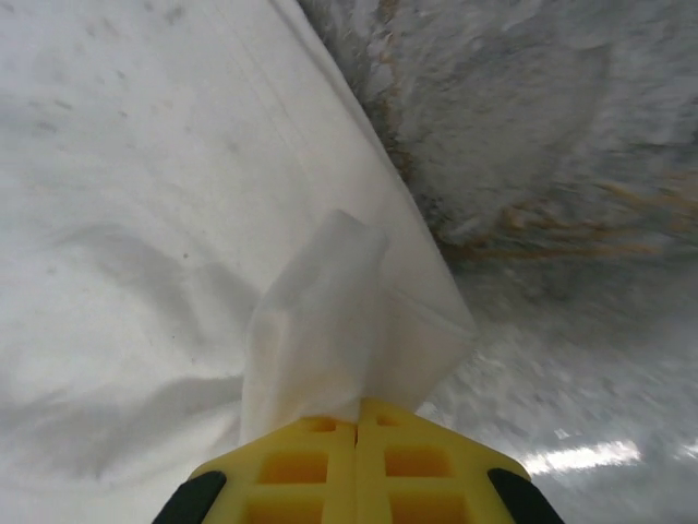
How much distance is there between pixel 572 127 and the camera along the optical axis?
0.355 feet

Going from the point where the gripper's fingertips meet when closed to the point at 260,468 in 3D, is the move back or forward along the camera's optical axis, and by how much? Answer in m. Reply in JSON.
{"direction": "back", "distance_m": 0.026}

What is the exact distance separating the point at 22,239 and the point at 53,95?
0.07 m

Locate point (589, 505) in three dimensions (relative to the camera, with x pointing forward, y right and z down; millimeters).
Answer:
(121, 69, 70)

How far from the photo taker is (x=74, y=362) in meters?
0.19

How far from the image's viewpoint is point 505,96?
0.371ft

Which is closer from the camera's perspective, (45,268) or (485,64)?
(485,64)

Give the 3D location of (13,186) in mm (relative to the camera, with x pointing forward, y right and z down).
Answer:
(187, -150, -34)

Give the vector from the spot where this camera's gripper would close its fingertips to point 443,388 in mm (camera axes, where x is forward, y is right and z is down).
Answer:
(39, 28, 4)

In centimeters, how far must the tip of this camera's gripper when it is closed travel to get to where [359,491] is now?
3.5

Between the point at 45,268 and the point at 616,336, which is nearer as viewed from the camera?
the point at 616,336

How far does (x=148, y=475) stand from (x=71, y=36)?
18.3cm

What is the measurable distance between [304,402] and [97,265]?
135 millimetres

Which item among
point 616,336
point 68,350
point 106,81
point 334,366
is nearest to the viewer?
point 334,366

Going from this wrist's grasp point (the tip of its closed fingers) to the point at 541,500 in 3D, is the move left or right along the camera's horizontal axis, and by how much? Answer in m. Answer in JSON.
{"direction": "right", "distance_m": 0.024}

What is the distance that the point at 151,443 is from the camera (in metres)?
0.17

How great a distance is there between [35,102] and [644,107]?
0.22 meters

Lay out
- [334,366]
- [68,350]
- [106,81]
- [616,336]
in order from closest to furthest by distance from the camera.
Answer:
1. [334,366]
2. [616,336]
3. [106,81]
4. [68,350]

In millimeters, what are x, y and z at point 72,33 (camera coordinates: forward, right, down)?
(169, -112, -92)

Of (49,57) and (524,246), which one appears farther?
(49,57)

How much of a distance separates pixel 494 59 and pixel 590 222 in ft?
0.16

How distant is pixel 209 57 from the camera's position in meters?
0.15

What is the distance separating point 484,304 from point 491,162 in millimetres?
40

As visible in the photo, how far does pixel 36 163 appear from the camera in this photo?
0.601ft

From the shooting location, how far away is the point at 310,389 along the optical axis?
8.7 cm

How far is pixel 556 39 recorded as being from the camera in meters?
0.11

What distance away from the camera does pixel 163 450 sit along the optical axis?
0.564ft
